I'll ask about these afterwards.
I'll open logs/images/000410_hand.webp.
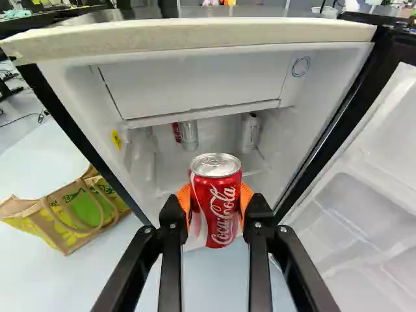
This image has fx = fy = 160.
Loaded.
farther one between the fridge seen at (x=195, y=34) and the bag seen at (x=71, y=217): the bag
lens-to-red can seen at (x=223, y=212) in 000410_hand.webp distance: 164 mm
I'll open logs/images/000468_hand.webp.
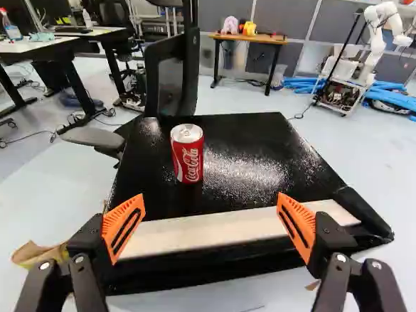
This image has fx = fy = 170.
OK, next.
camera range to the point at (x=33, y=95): 2439 mm
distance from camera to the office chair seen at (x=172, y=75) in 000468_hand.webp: 656 mm
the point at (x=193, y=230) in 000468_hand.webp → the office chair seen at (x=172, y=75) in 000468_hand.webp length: 584 mm
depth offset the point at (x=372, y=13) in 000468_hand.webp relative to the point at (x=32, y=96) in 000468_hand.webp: -634 mm
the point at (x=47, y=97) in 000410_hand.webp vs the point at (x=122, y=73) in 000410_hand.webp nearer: the point at (x=47, y=97) in 000410_hand.webp
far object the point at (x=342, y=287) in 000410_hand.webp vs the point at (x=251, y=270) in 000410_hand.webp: the point at (x=342, y=287) in 000410_hand.webp
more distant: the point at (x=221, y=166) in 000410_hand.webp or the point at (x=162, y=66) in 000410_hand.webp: the point at (x=162, y=66) in 000410_hand.webp
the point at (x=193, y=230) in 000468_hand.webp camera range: 269 mm
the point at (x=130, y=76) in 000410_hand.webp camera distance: 228 mm
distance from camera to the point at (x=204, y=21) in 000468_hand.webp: 2722 mm
